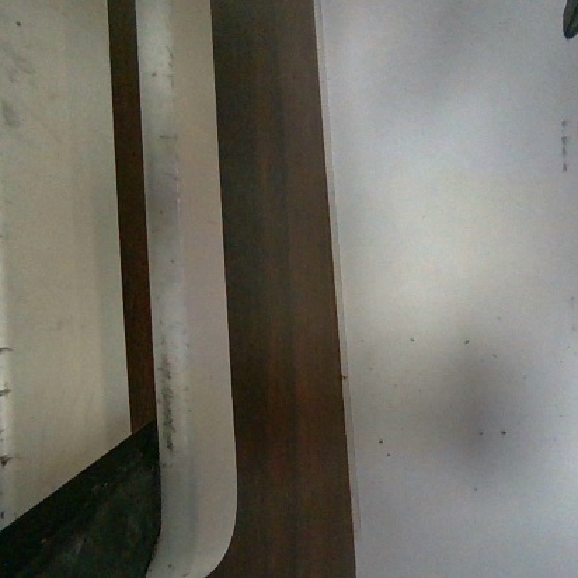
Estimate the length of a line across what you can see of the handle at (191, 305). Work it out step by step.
Real size ~ 1.3 cm
Endpoints: (152, 306), (226, 305)
Apparent size = sqrt((226 - 152)**2 + (306 - 305)**2) = 74 px
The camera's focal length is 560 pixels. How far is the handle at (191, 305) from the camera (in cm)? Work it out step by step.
Distance = focal length * real size / apparent size = 560 * 1.3 / 74 = 9.8 cm
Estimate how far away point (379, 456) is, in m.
0.257
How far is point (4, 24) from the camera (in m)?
0.098
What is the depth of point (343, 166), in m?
0.256
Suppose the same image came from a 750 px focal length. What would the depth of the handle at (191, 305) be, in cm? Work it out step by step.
Distance = focal length * real size / apparent size = 750 * 1.3 / 74 = 13.2 cm
